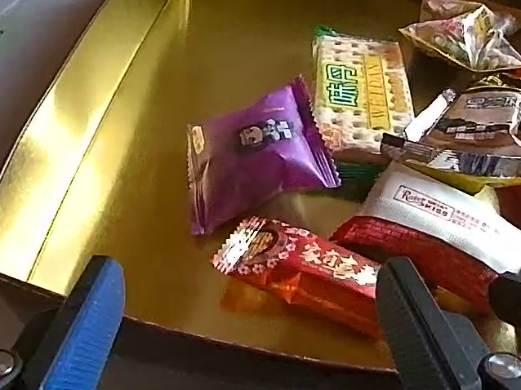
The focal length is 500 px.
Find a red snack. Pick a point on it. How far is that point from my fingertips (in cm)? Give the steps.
Where the fingertips would meet: pixel (246, 263), depth ~ 13.1 cm
Red snack: pixel (309, 271), depth ~ 17.5 cm
Ahead = object depth - fingertip depth = 17.5 - 13.1 = 4.4 cm
Right of the fingertips ~ 2.2 cm
Down from the fingertips ~ 1.5 cm
Total distance = sqrt(ahead**2 + right**2 + down**2) = sqrt(4.4**2 + 2.2**2 + 1.5**2) = 5.1 cm
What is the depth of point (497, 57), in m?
0.259
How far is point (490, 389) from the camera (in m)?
0.069
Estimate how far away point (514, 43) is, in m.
0.302
